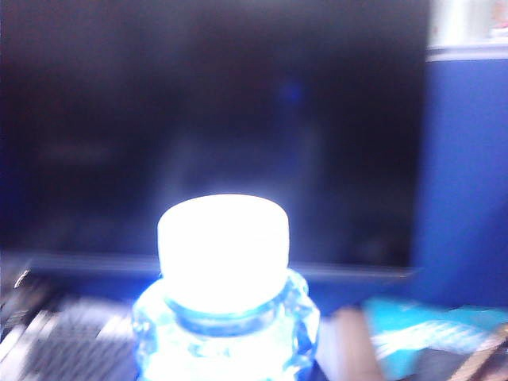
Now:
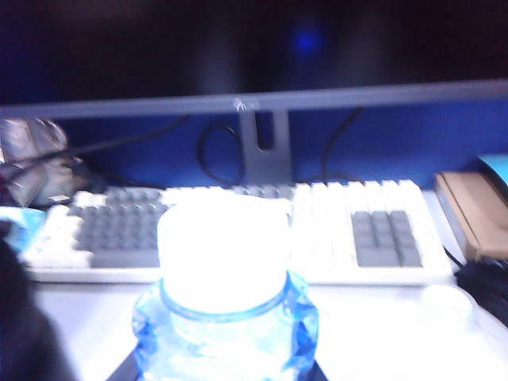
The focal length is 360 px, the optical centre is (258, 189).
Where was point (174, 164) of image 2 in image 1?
[128, 283]
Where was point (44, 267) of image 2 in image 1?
out of view
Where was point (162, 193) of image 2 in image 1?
[112, 320]
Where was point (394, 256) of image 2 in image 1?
out of view
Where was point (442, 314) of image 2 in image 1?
out of view
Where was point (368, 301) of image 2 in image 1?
out of view
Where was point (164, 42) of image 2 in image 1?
[122, 222]
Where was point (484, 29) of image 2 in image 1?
[346, 237]
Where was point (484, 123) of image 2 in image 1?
hidden
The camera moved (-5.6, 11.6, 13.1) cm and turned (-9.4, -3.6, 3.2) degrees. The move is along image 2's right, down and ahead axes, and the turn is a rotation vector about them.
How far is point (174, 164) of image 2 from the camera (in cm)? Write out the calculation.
Match in image 1: (128, 283)
Lens distortion: small
Corrected for the turn = (128, 283) rotated by (9.4, 3.6, -3.2) degrees = (160, 227)
Disparity in y = 227 - 164 = 63 px
Pixels from centre = 227 - 189 = 38 px
Depth = (focal length * move down - pixels from centre * move ahead) / disparity = (360 * 11.6 - 38 * 13.1) / 63 = (4176 - 497.8) / 63 = 3678.2 / 63 = 58.4 cm
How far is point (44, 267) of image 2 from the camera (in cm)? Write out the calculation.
Match in image 1: out of view, so can't triangulate
Estimated depth ≈ 40.7 cm
